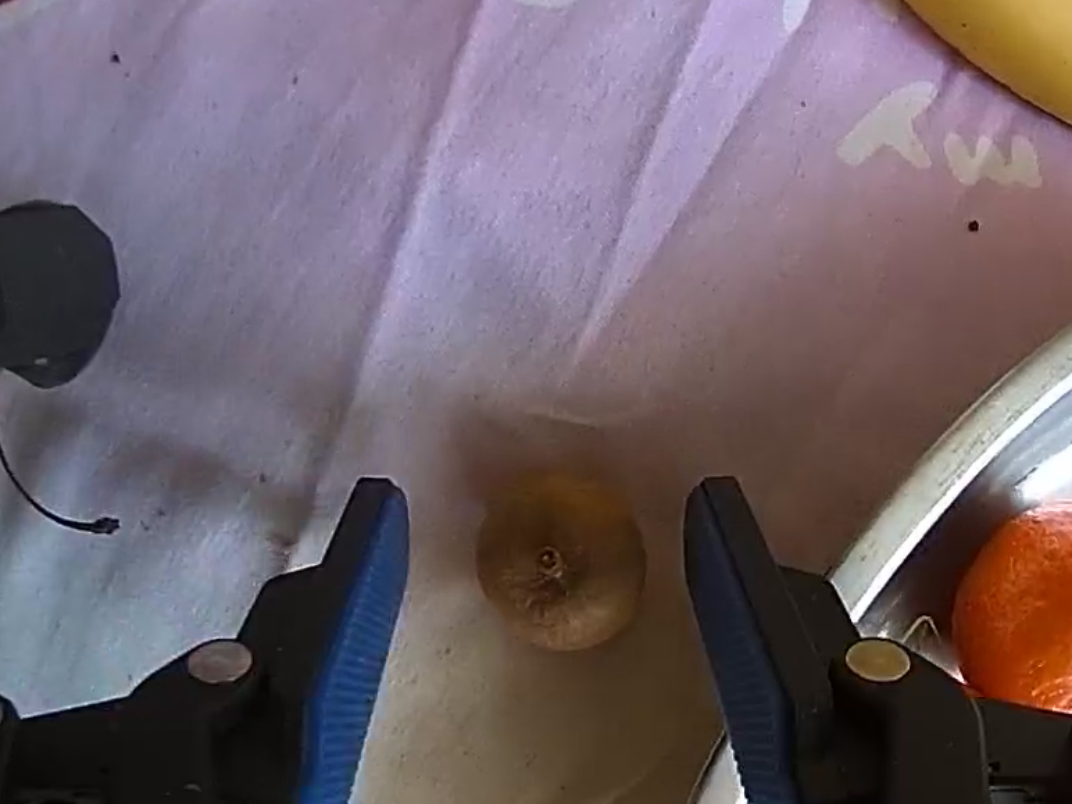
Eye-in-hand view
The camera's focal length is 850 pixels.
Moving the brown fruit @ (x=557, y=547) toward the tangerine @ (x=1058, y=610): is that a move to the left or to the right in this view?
Right
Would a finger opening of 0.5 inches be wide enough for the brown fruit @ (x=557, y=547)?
No
